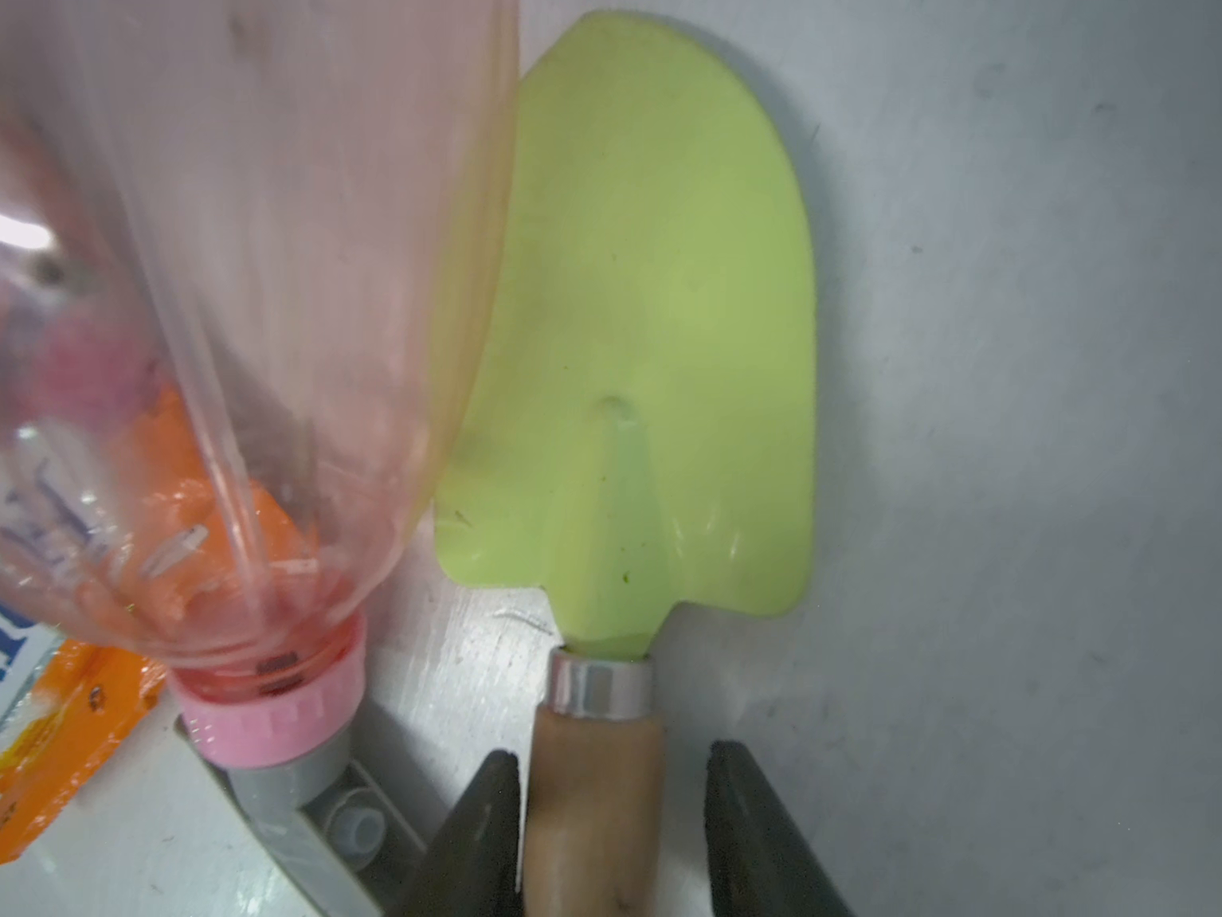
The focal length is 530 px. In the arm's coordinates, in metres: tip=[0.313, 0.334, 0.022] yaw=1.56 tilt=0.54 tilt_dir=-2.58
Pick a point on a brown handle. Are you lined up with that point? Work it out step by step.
Brown handle: at (596, 789)
Going straight down, the gripper lands at: (575, 761)
Error right in the picture ≈ 0.006 m
Error up in the picture ≈ 0.001 m
Picture right, in the arm's axes = (cos(yaw), sin(yaw)) = (cos(1.56), sin(1.56)) = (0.011, 1.000)
Picture up, in the arm's axes = (-sin(yaw), cos(yaw)) = (-1.000, 0.011)
Move = error right × picture right + error up × picture up = 0.006 × (0.011, 1.000) + 0.001 × (-1.000, 0.011) = (-0.001, 0.006) m
Target = tip + move = (0.313, 0.334) + (-0.001, 0.006) = (0.312, 0.340) m
Distance to move = √((-0.001)² + 0.006²) = 0.006 m
Lined up (within 0.02 m)? 0.006 < 0.02, so yes
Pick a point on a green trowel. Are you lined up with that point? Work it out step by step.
Green trowel: at (645, 293)
Going straight down, the gripper lands at: (575, 761)
Error right in the picture ≈ 0.011 m
Error up in the picture ≈ 0.077 m
Picture right, in the arm's axes = (cos(yaw), sin(yaw)) = (cos(1.56), sin(1.56)) = (0.011, 1.000)
Picture up, in the arm's axes = (-sin(yaw), cos(yaw)) = (-1.000, 0.011)
Move = error right × picture right + error up × picture up = 0.011 × (0.011, 1.000) + 0.077 × (-1.000, 0.011) = (-0.077, 0.012) m
Target = tip + move = (0.313, 0.334) + (-0.077, 0.012) = (0.236, 0.346) m
Distance to move = √((-0.077)² + 0.012²) = 0.078 m
Lined up (within 0.02 m)? 0.078 ≥ 0.02, so no
